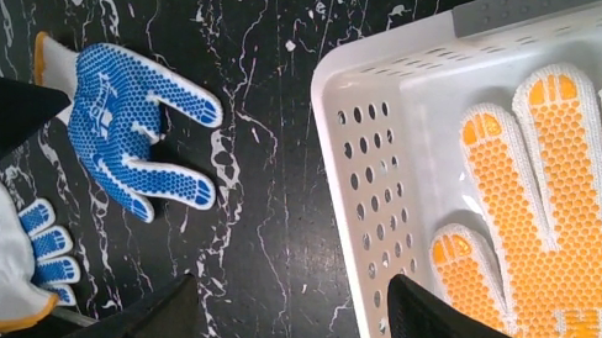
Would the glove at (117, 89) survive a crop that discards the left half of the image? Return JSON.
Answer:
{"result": "no"}
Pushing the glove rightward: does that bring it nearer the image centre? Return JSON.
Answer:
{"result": "yes"}
